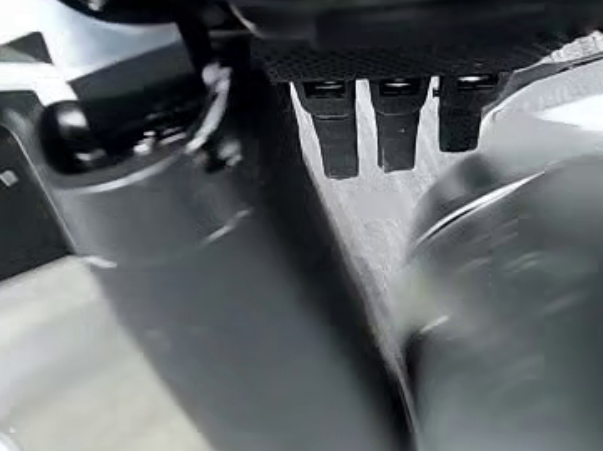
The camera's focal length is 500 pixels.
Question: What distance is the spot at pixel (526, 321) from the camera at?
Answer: 4.4 in

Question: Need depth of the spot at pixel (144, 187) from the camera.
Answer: 2.6 in

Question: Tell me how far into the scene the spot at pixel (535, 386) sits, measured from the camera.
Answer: 4.0 in

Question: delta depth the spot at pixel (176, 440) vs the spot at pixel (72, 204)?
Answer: 13.1 in

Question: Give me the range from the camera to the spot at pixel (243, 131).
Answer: 2.7 in

